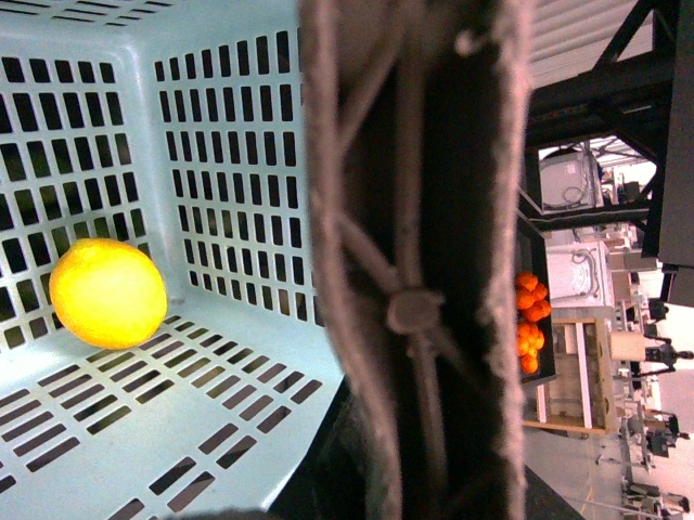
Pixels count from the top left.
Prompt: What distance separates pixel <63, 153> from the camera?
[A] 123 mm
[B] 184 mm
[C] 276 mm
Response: C

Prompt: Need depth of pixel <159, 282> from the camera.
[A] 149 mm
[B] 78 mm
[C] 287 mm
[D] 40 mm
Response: C

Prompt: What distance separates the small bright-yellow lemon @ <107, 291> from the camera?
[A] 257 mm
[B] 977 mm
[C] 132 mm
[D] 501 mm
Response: A

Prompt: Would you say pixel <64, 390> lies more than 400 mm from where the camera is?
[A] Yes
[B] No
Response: B

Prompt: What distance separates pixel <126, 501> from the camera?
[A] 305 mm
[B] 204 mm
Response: B

